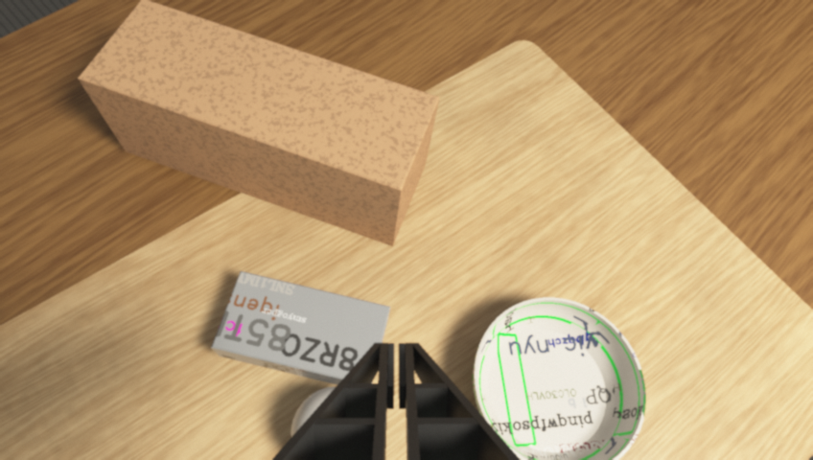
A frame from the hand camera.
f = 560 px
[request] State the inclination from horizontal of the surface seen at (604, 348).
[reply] 55 deg.
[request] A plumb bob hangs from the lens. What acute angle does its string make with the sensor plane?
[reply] 64 deg.
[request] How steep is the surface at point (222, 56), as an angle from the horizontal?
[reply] 0 deg.
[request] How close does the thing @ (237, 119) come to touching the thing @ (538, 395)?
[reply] 7.8cm.
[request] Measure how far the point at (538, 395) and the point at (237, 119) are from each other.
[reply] 22.6cm.
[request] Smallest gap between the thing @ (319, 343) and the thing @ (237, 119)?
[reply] 4.6cm.
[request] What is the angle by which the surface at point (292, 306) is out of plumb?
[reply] 90 deg.
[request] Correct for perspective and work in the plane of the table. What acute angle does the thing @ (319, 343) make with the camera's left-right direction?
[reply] 12 deg.
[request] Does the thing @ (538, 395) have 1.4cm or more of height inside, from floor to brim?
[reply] Yes.
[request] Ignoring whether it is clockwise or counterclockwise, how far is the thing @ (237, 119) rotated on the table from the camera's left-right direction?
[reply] 19 deg.
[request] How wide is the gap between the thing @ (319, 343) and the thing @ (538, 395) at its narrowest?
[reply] 5.2cm.
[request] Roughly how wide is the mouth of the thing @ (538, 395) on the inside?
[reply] 9.0cm.
